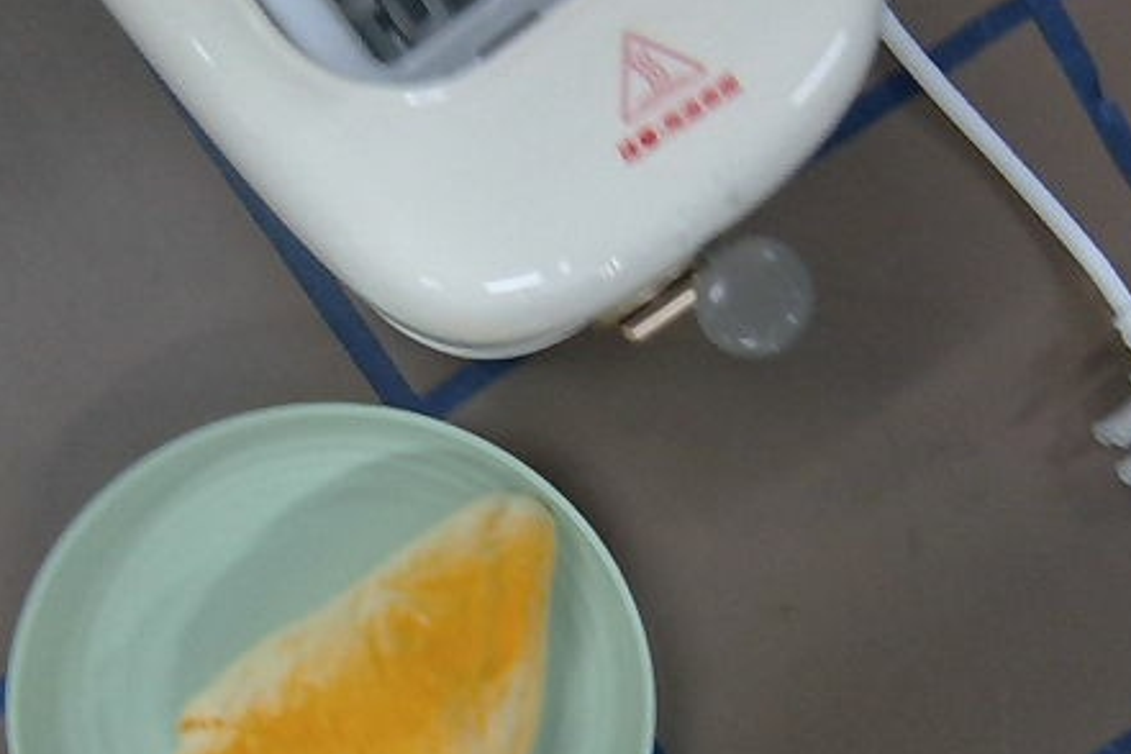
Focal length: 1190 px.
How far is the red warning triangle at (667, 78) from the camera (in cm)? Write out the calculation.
True size ≈ 1.4 cm
Edge pixels: (621, 78), (698, 78)
Size in the image = 698 - 621 = 77 px
Depth = focal length × true size / size in the image = 1190 × 1.4 / 77 = 21.6 cm
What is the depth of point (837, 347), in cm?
38.4
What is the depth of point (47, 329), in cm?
36.5
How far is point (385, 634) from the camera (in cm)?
34.4
